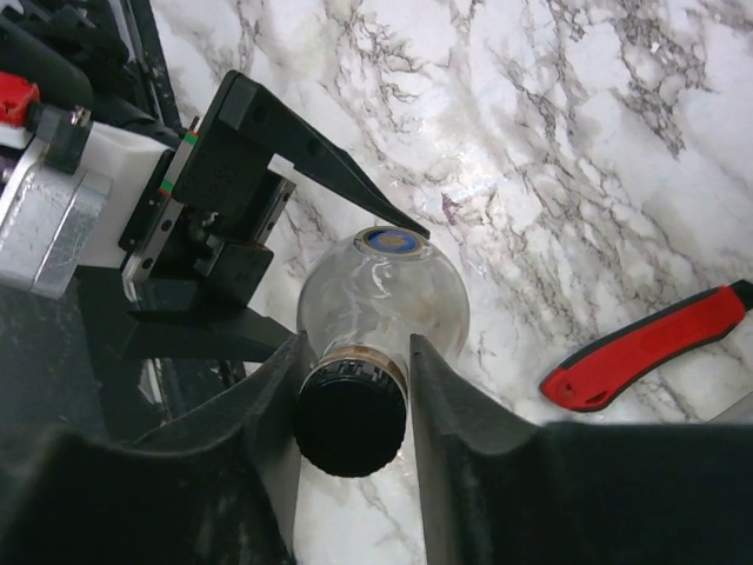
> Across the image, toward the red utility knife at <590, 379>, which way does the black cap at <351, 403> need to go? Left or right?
right
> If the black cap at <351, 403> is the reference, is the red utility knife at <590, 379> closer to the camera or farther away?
farther
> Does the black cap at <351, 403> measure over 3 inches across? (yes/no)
No
